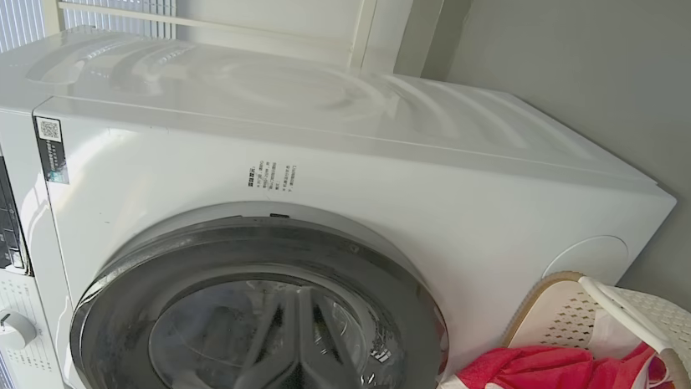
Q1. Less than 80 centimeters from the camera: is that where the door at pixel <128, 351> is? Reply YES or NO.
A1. YES

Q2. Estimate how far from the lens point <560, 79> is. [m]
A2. I'd say 0.732 meters.

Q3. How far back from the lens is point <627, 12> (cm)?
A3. Maybe 61.5 centimeters.

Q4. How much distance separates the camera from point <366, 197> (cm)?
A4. Roughly 43.4 centimeters.

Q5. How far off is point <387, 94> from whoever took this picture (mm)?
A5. Somewhere near 643 millimeters.

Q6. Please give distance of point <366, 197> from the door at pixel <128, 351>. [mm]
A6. approx 355 millimeters

